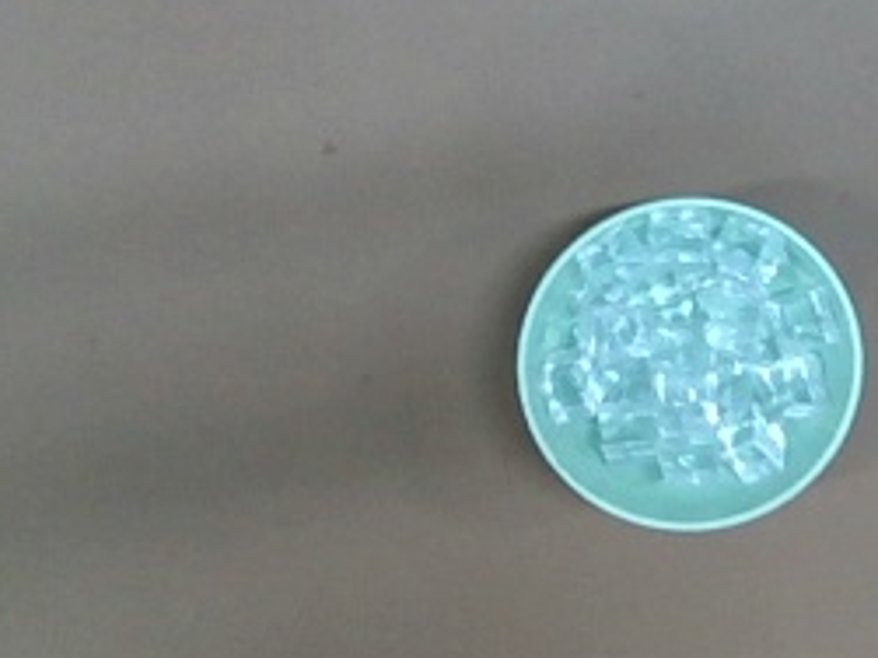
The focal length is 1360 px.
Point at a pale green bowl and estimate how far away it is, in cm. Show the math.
Position in the image: (620, 488)
Endpoints: (519, 364), (862, 364)
Size in the image = 862 - 519 = 343 px
Actual size ≈ 13.5 cm
Distance from the camera = focal length * actual size / size in the image = 1360 * 13.5 / 343 = 53.5 cm
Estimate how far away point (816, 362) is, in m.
0.54
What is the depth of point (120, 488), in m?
0.59
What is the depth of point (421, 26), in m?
0.55
